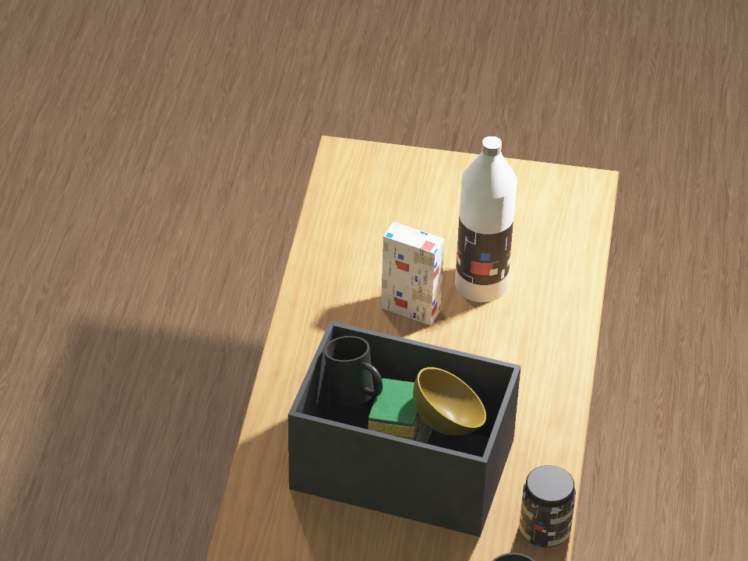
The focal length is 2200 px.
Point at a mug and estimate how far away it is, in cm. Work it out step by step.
Position in the image: (351, 372)
Endpoints: (349, 335), (357, 404)
Apparent size = sqrt((357 - 349)^2 + (404 - 335)^2) = 69 px
Real size ≈ 10.5 cm
Distance from the camera = focal length * real size / apparent size = 2200 * 10.5 / 69 = 334.8 cm
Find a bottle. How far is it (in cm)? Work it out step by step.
Position in the image: (485, 225)
Endpoints: (459, 217), (513, 221)
Apparent size = sqrt((513 - 459)^2 + (221 - 217)^2) = 54 px
Real size ≈ 8.7 cm
Distance from the camera = focal length * real size / apparent size = 2200 * 8.7 / 54 = 354.4 cm
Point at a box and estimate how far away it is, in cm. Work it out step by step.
Position in the image: (412, 273)
Endpoints: (382, 272), (441, 275)
Apparent size = sqrt((441 - 382)^2 + (275 - 272)^2) = 59 px
Real size ≈ 9.9 cm
Distance from the camera = focal length * real size / apparent size = 2200 * 9.9 / 59 = 369.2 cm
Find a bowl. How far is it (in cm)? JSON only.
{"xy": [447, 403], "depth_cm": 329.6}
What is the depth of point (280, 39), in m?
5.311
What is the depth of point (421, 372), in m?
3.248
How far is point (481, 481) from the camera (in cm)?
318.0
